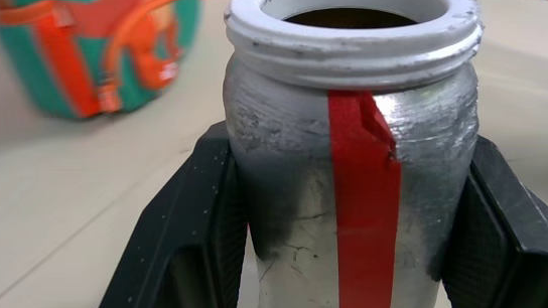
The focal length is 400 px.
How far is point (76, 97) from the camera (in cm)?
32.6
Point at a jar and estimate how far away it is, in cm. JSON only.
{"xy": [351, 109], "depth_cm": 5.6}
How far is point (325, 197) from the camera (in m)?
0.062
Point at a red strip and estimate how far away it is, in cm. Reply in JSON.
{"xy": [366, 166], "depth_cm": 5.8}
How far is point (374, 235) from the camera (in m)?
0.064
